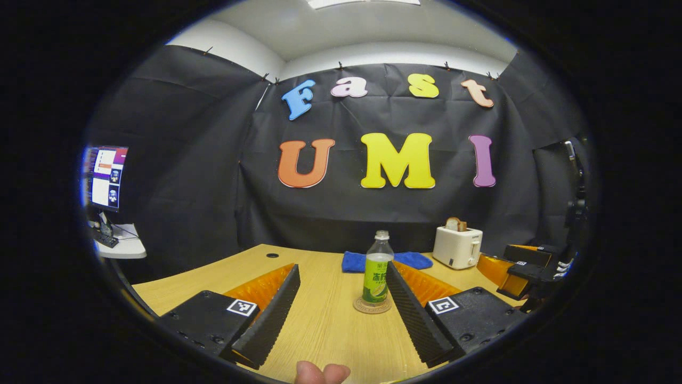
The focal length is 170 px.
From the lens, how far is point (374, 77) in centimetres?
80.3

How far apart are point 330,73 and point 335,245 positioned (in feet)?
4.06

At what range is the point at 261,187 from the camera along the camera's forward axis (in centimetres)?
80.4

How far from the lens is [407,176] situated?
0.68 metres

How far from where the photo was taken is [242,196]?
80.5cm

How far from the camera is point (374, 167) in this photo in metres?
0.71

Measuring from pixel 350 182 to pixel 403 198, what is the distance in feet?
0.77

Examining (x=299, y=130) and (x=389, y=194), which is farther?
(x=299, y=130)

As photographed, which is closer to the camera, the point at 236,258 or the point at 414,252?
the point at 236,258

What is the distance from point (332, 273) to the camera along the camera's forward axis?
48.4cm

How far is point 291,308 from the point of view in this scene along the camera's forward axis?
278mm

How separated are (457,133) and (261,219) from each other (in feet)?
3.65

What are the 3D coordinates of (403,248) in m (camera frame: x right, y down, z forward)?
(0.268, 0.255, 0.656)

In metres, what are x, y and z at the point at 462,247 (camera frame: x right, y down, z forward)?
(0.395, 0.190, 0.423)

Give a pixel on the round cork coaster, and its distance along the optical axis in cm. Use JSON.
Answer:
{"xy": [371, 306], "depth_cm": 29.0}

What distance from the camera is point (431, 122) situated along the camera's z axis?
68.2 cm

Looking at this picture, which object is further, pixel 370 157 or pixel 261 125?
pixel 261 125

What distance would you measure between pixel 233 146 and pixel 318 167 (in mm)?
530
